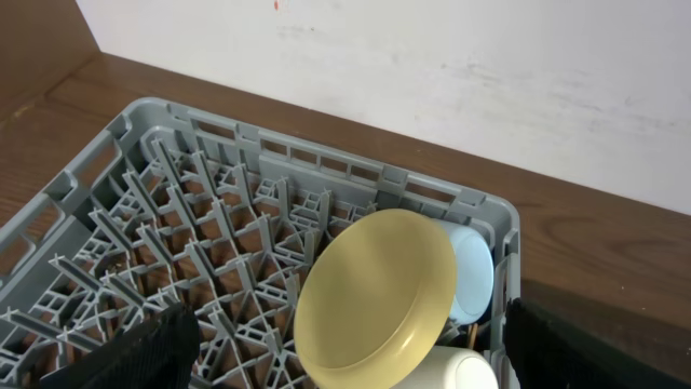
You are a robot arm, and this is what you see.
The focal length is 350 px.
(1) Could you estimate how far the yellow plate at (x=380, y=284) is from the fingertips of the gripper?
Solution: Around 0.21m.
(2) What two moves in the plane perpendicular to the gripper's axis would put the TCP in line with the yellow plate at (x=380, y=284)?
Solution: Right 0.03m, down 0.13m.
